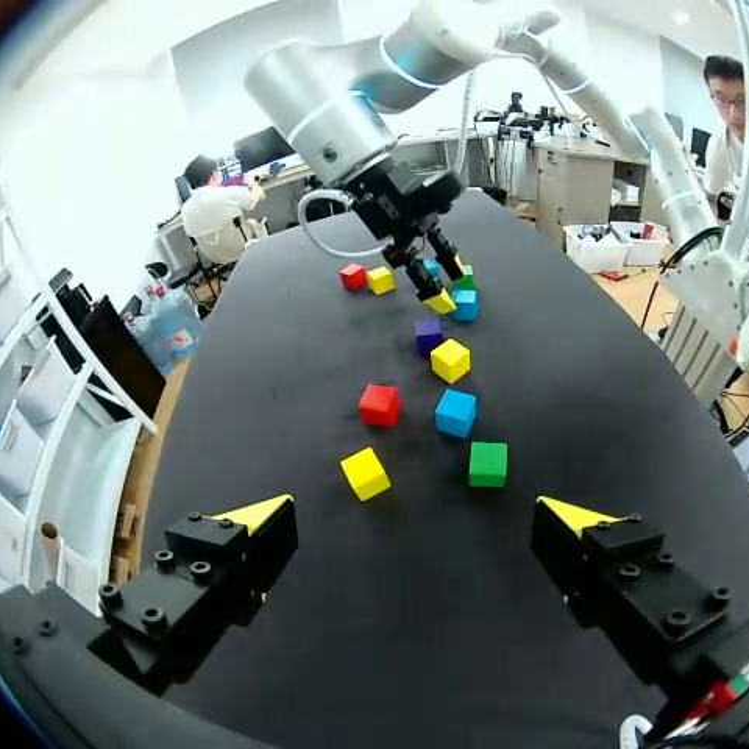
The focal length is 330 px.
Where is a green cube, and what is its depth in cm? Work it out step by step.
Position in the image: (489, 456)
Endpoints: (488, 443), (488, 486)
Span in pixels = 486 - 443 = 43 px
Real span ≈ 3.5 cm
Depth = focal length · real span / span in pixels = 330 · 3.5 / 43 = 26.9 cm
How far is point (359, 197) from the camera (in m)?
0.309
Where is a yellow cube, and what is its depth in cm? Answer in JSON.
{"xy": [369, 479], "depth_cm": 26.2}
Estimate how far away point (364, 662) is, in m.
0.180
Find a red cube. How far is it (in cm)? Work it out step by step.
Position in the image: (383, 401)
Endpoints: (359, 403), (399, 408)
Span in pixels = √((399 - 359)² + (408 - 403)²) = 40 px
Real span ≈ 4.0 cm
Depth = focal length · real span / span in pixels = 330 · 4.0 / 40 = 33.0 cm
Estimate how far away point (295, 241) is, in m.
0.740
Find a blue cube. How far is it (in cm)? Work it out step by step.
Position in the image: (457, 406)
Endpoints: (449, 435), (461, 393)
Span in pixels = √((461 - 449)² + (435 - 393)²) = 44 px
Real span ≈ 4.1 cm
Depth = focal length · real span / span in pixels = 330 · 4.1 / 44 = 30.7 cm
